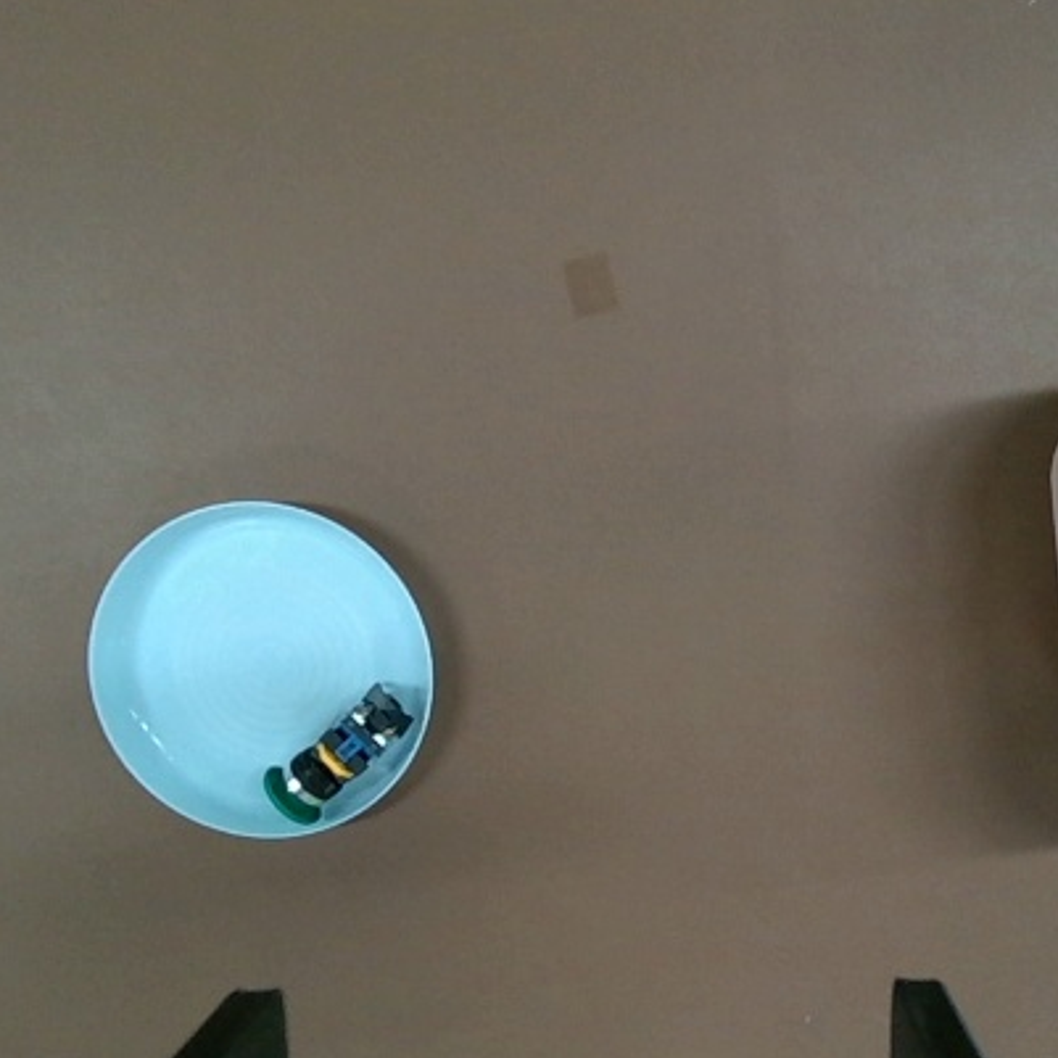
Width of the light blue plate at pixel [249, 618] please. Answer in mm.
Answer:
184 millimetres
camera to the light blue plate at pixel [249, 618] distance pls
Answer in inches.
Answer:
I'd say 22.0 inches.
